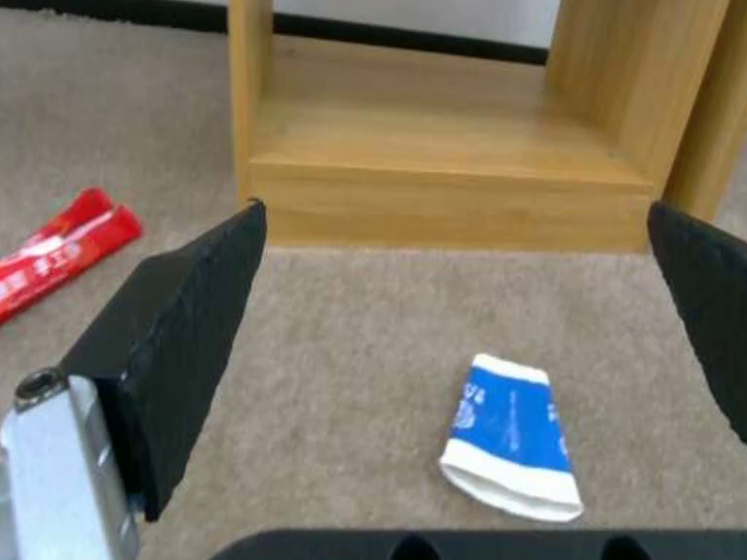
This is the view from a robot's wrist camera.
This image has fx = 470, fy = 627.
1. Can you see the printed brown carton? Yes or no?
no
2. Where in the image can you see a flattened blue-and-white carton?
(x=512, y=436)
